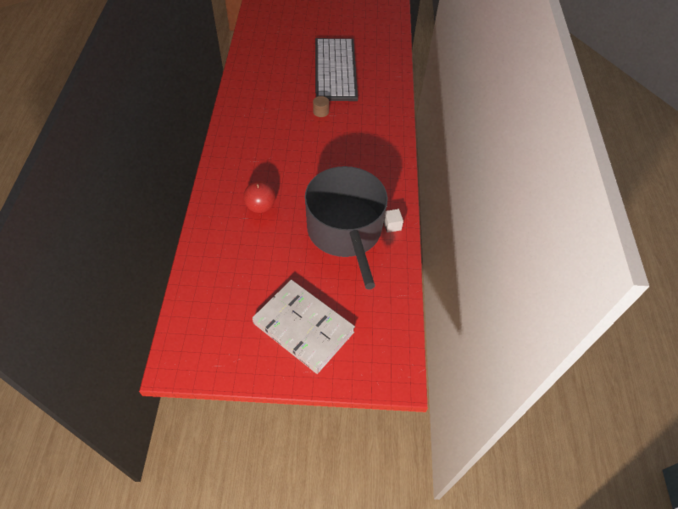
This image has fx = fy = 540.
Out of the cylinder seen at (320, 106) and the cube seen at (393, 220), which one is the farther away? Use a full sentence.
Of the cylinder seen at (320, 106) and the cube seen at (393, 220), the one sitting further away is the cylinder.

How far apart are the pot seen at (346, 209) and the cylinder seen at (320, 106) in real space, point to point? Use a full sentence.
The Euclidean distance from the pot seen at (346, 209) to the cylinder seen at (320, 106) measures 0.37 metres.

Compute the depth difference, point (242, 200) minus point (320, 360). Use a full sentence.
Relative to the camera, point (242, 200) is deeper than point (320, 360) by 0.28 metres.

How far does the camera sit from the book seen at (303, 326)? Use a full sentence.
Measured from the camera, the book seen at (303, 326) is 1.21 metres away.

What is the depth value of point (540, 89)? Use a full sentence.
From where the picture was taken, point (540, 89) is about 1.07 metres away.

